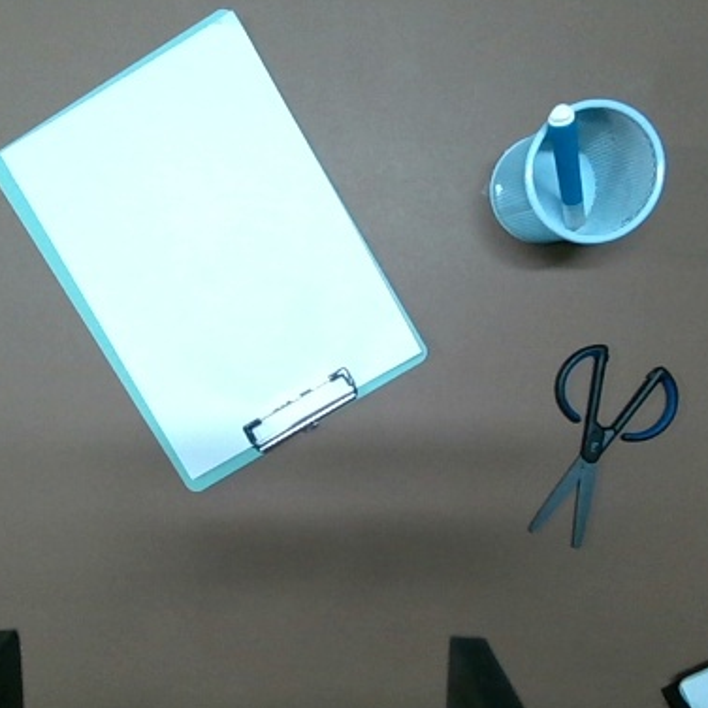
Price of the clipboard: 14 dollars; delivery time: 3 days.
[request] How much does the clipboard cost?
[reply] 14 dollars
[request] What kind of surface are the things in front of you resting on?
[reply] A plain, flat brownish-grey surface
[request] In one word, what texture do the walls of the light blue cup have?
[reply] Mesh
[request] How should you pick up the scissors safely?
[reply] Close the blades first, then grip the scissors by the handles and keep the tips pointed away from people.
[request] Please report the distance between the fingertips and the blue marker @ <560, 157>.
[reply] about 42.0 cm
